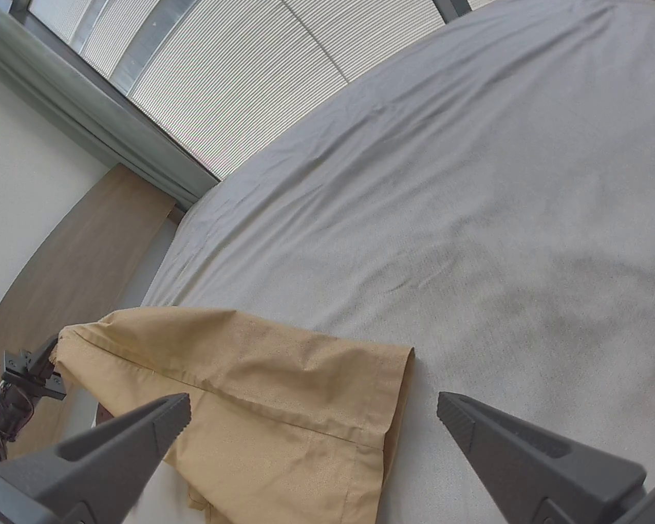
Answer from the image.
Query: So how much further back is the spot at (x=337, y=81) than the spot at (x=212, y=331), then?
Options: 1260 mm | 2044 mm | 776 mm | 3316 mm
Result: 776 mm
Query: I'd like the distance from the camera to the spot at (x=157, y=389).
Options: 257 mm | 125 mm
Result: 257 mm
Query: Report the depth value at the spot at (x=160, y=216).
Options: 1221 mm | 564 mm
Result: 1221 mm
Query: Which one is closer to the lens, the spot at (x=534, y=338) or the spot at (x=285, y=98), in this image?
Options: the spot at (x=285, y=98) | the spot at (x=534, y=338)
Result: the spot at (x=534, y=338)
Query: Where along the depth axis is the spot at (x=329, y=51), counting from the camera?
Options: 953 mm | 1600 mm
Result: 953 mm
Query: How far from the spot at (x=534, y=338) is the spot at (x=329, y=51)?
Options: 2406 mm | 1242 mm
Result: 1242 mm
